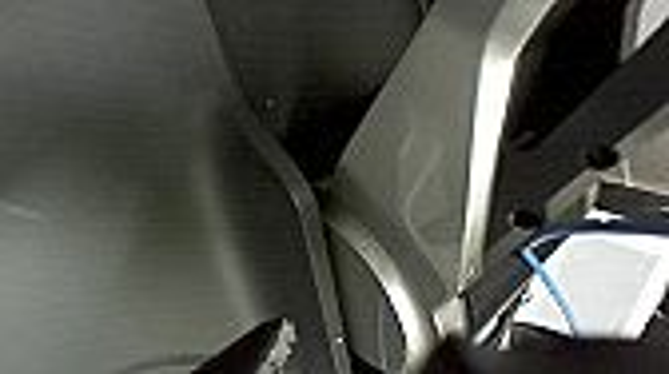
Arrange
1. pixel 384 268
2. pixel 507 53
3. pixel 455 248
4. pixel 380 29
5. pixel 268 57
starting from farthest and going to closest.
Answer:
1. pixel 380 29
2. pixel 268 57
3. pixel 384 268
4. pixel 455 248
5. pixel 507 53

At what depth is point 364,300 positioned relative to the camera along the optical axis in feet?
0.587

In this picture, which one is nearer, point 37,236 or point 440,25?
point 440,25

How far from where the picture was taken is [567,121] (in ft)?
0.348

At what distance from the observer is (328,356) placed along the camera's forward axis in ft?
0.682

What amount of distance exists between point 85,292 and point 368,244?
12.6 centimetres

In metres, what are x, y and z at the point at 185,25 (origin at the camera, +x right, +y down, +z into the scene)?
(-0.065, -0.077, 0.160)

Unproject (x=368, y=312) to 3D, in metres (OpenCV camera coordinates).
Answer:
(0.020, 0.059, 0.182)

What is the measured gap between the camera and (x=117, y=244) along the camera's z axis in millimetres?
160

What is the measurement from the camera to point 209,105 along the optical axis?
0.171 meters

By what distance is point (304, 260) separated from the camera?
0.573 feet

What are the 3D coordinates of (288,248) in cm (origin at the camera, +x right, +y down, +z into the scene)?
(-2.0, 2.5, 17.6)

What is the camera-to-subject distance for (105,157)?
150 millimetres

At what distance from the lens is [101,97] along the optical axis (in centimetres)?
14.6

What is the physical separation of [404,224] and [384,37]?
0.167 meters

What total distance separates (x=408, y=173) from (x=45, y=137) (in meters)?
0.141

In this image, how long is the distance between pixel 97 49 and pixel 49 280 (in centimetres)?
9.6

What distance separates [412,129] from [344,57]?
0.130 m

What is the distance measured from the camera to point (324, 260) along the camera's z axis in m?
0.176

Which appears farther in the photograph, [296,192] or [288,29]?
[288,29]

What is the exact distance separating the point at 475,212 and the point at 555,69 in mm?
57

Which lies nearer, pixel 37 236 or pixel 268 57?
pixel 37 236

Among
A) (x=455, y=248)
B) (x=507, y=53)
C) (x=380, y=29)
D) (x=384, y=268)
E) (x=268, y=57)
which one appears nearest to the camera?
(x=507, y=53)
